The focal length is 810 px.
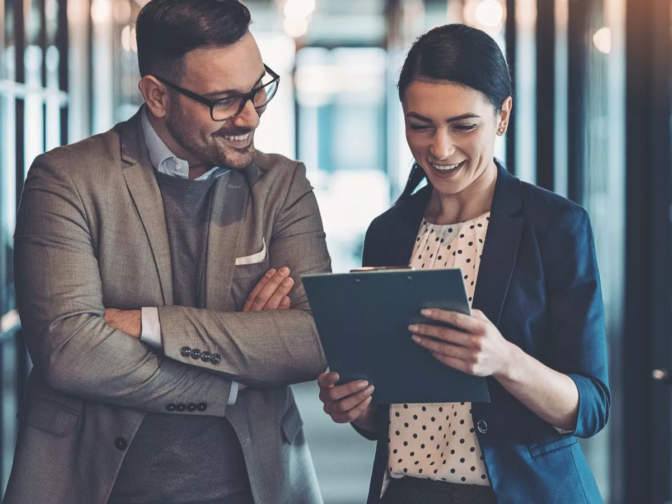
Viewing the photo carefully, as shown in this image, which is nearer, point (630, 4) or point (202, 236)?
point (202, 236)

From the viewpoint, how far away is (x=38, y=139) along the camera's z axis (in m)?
3.50

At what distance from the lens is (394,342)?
1.35 m

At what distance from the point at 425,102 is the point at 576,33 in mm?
1812

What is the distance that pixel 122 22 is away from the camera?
6.04 metres

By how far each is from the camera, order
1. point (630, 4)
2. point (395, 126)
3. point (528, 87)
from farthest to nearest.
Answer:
point (395, 126), point (528, 87), point (630, 4)

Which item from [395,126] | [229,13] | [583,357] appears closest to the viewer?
[583,357]

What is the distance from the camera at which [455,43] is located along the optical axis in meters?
1.51

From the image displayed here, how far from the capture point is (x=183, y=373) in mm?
1591

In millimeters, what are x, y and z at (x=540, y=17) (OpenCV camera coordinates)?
(808, -928, 3191)

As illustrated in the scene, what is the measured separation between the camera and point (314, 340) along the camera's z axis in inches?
64.9

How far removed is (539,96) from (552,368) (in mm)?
1985

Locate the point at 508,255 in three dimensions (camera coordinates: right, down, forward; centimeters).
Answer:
(31, 1, 147)

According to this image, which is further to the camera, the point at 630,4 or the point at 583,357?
the point at 630,4

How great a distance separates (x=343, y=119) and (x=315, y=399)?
3762mm

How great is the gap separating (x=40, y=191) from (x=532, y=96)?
2.29 m

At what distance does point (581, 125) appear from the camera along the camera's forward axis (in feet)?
9.88

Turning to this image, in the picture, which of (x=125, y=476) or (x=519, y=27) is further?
(x=519, y=27)

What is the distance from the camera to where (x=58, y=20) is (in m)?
3.98

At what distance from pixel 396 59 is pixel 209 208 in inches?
253

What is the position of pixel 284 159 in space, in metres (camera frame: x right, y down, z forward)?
(-0.12, -0.21, 1.85)

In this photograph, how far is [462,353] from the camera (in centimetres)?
130

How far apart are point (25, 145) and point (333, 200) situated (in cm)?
632
